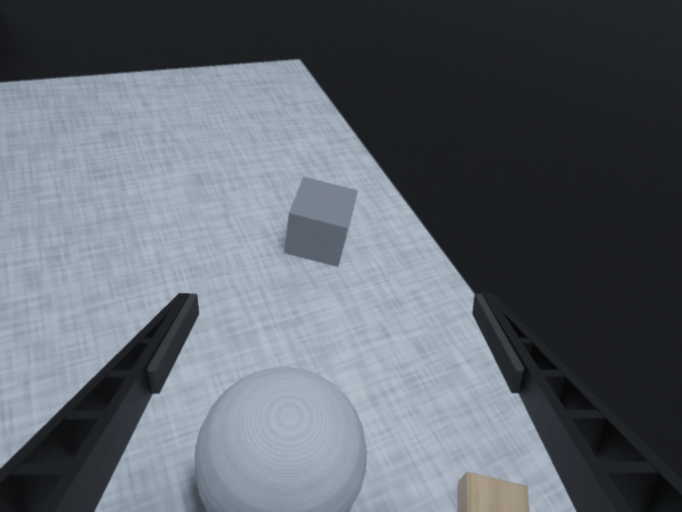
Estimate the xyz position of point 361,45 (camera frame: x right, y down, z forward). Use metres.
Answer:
(0.086, -0.889, 2.239)

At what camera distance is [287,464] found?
176 mm

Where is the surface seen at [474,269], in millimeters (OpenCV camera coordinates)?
(366, 38, 1452)

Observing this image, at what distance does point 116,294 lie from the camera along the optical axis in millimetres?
285

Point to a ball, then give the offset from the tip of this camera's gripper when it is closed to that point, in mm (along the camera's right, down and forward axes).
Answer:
[280, 446], offset (-19, 51, 33)

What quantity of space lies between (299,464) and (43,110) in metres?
0.333

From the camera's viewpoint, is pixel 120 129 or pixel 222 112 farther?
pixel 222 112

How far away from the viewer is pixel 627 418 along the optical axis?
121.0 cm

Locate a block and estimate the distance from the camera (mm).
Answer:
(319, 221), 299 mm

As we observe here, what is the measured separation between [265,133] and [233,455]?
277mm

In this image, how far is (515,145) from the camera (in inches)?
75.17

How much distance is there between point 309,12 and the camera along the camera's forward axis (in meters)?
2.375

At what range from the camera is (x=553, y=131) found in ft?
6.625

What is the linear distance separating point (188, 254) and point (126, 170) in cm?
8.7

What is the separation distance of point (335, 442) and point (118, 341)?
13.8cm

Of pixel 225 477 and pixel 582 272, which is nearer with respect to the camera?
pixel 225 477

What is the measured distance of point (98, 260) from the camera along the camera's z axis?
0.978ft

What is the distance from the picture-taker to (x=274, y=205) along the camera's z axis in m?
0.351

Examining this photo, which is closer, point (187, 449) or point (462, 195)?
point (187, 449)
